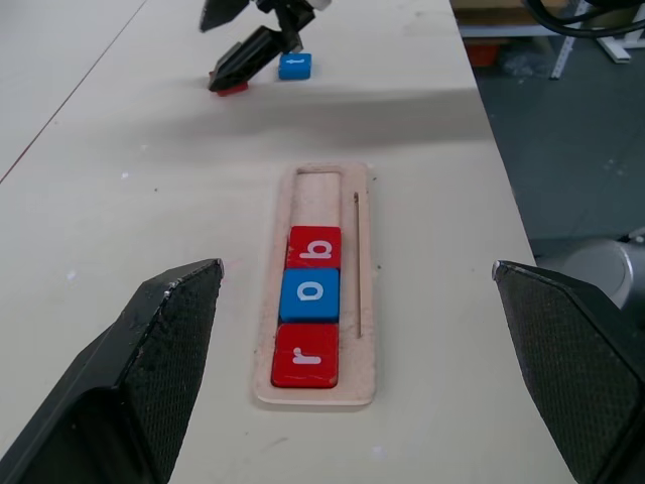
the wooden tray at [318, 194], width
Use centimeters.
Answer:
5.8 cm
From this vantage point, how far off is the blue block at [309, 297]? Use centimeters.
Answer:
21.0 cm
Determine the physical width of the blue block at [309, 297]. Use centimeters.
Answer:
3.1 cm
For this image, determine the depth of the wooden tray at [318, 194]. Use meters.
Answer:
0.265 m
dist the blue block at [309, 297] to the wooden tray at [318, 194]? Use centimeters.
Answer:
8.3 cm
